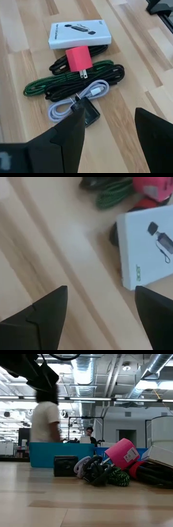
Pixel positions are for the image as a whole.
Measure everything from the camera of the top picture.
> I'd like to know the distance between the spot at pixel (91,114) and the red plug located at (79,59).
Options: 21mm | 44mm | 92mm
92mm
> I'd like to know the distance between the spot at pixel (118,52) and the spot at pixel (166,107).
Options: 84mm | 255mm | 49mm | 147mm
147mm
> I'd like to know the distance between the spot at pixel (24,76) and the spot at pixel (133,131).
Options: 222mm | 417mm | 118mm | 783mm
222mm
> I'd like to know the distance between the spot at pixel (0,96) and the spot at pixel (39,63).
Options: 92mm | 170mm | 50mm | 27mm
92mm
